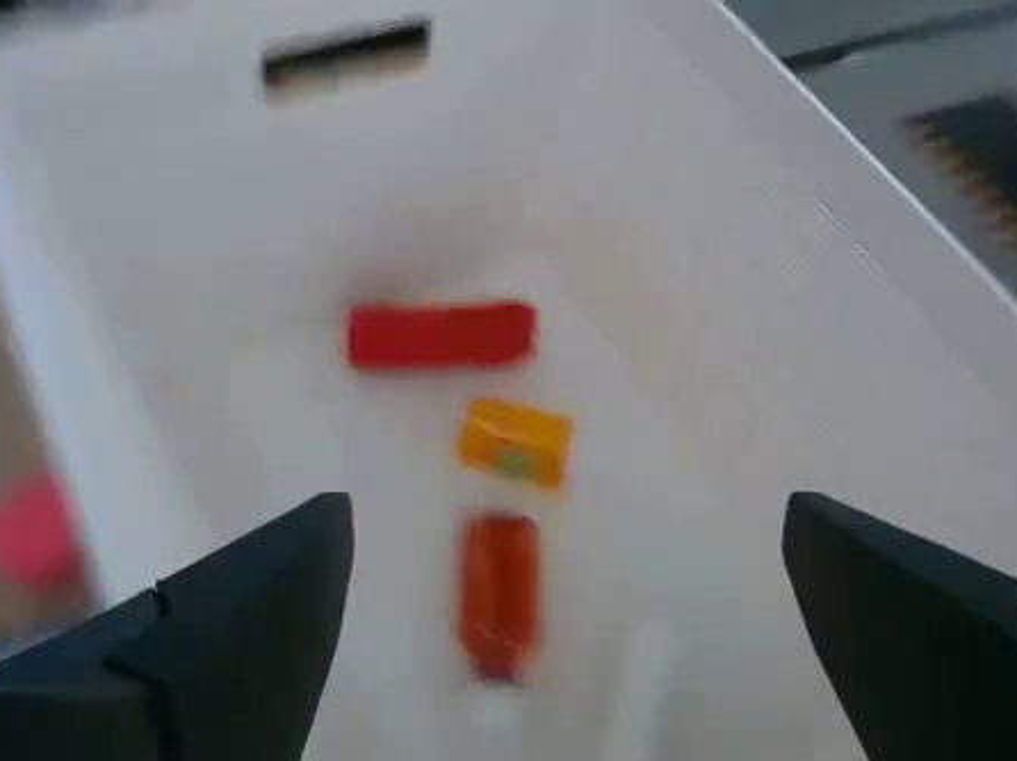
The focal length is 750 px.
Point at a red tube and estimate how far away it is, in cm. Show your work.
Position in the image: (493, 595)
Edge pixels: (499, 513), (499, 682)
Size in pixels = 682 - 513 = 169 px
Physical size ≈ 8.3 cm
Distance from the camera = focal length * physical size / size in pixels = 750 * 8.3 / 169 = 36.8 cm
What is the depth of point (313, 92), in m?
0.33
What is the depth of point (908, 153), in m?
1.89
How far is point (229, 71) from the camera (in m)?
0.30
